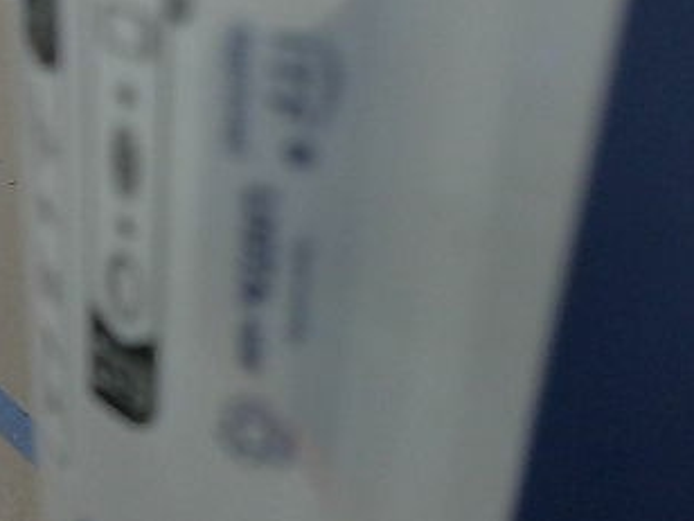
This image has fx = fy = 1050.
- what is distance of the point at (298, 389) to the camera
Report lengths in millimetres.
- 71 mm from the camera.
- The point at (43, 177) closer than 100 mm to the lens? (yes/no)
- Yes
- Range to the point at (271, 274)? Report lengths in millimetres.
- It's roughly 69 mm from the lens.
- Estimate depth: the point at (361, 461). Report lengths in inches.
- Looks like 2.8 in.
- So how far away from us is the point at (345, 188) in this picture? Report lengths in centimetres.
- Close to 6.5 cm.
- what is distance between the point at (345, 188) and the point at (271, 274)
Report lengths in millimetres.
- approx 8 mm
